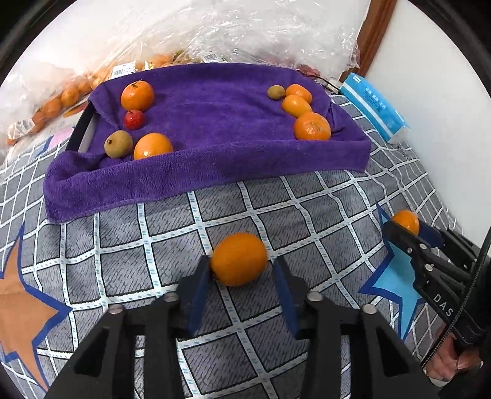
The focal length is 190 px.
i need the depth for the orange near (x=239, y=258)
about 104 millimeters

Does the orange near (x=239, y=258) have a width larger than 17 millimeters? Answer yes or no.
yes

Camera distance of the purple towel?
about 183 millimeters

